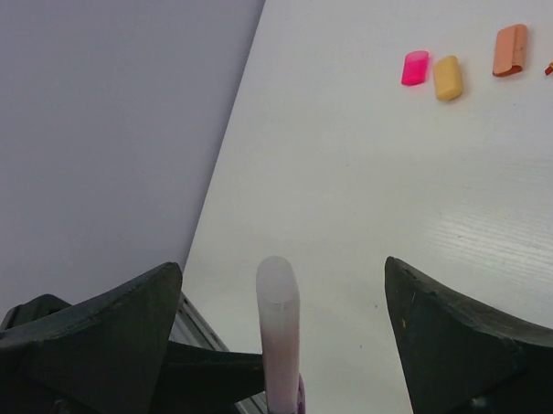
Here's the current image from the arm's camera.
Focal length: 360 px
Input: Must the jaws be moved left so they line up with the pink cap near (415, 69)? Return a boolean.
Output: false
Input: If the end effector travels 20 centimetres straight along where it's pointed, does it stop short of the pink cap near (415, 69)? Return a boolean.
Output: true
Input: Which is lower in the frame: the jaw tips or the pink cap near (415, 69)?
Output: the jaw tips
